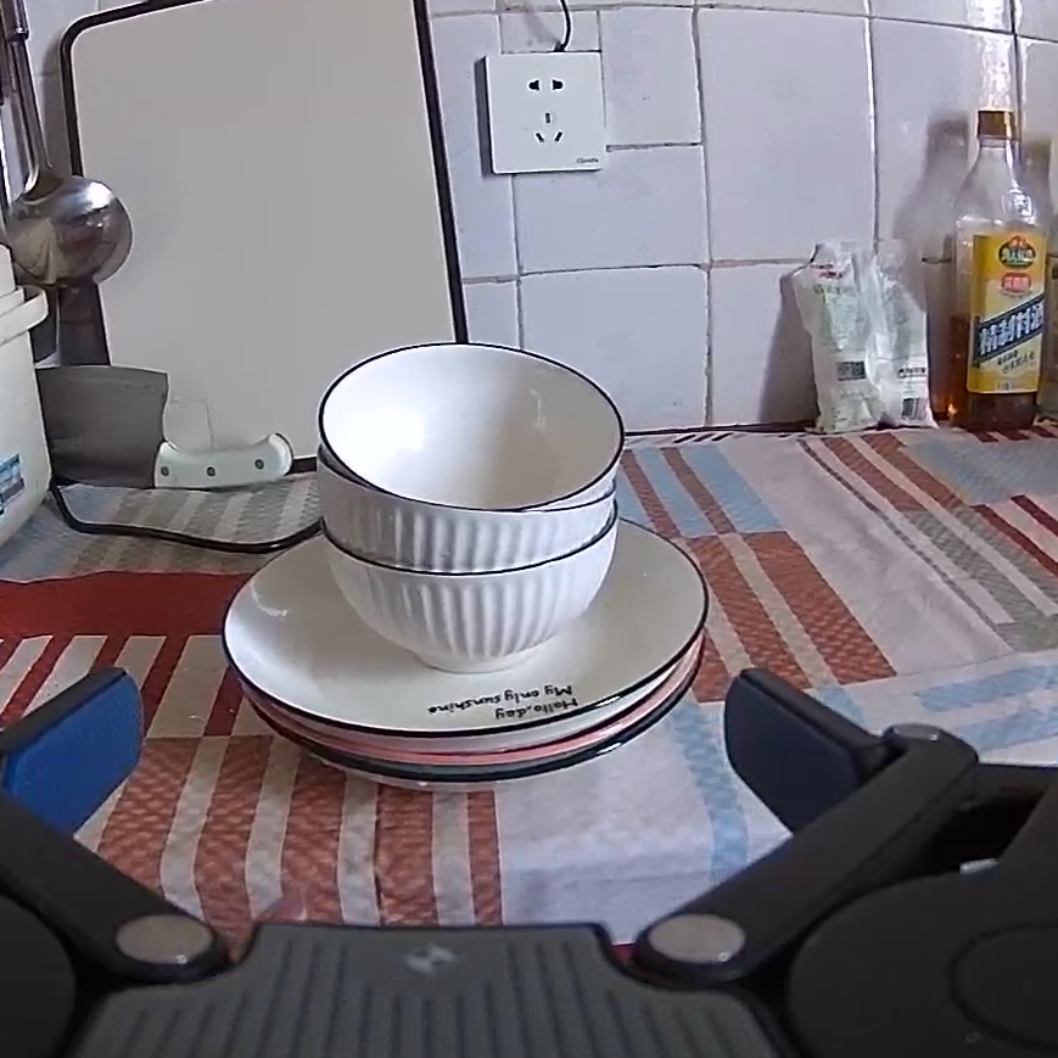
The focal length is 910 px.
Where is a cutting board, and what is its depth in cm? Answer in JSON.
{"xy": [262, 127], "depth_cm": 60.9}
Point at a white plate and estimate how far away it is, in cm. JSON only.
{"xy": [295, 638], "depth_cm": 35.8}
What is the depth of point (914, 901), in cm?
5.8
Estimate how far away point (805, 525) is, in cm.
51.3
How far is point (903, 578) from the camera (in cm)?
43.9
